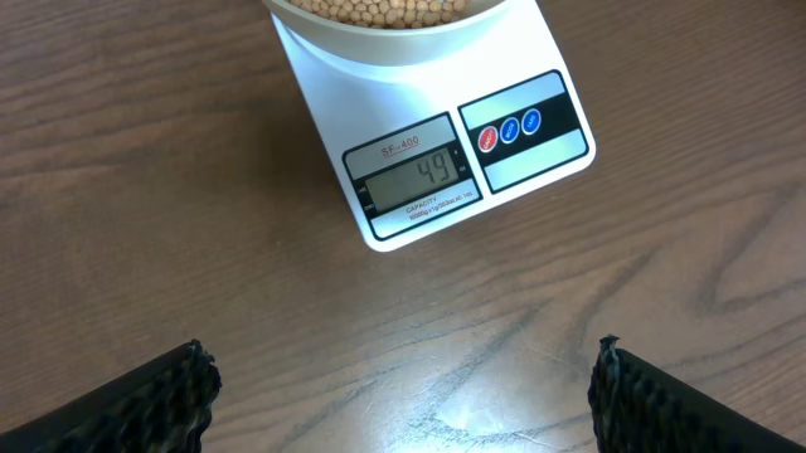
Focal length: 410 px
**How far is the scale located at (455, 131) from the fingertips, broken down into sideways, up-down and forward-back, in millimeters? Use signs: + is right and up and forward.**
29, 18, 167

